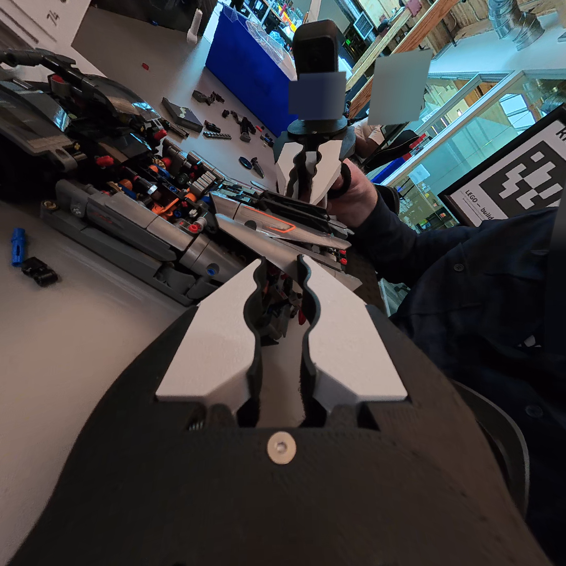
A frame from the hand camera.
- Pick the nearer of the point at (117, 353) and the point at (481, 227). Return JSON.
- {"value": "point at (117, 353)"}
- Check which of the point at (320, 290) and the point at (268, 128) is farther from the camera. Return JSON.
- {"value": "point at (268, 128)"}
- Let me know the depth of the point at (356, 312). In centimetres, please. Return JSON.
- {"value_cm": 9.0}
- From this vantage point, how far off is the point at (471, 30)? In centimetres, please. Return JSON.
- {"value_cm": 455.8}
- what's the real distance the point at (356, 312) to the point at (117, 353)
In centimetres, please. Return JSON.
- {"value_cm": 13.8}
- Estimate the camera's range to the point at (431, 209). In centimetres, please. Return JSON.
- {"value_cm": 442.9}
- So how far is the point at (268, 128) from the point at (481, 227)? In centimetres, please. Return JSON.
- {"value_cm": 49.9}
